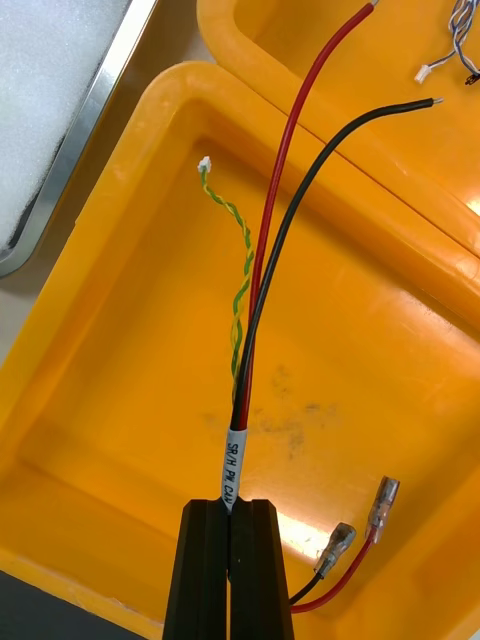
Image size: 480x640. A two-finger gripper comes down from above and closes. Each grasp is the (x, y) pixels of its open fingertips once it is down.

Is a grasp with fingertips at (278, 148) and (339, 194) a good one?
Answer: No

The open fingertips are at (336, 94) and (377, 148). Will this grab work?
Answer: Yes

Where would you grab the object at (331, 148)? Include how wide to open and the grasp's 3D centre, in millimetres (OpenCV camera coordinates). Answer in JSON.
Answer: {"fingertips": [[319, 121], [346, 164]], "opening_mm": 22, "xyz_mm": [44, -77, 171]}

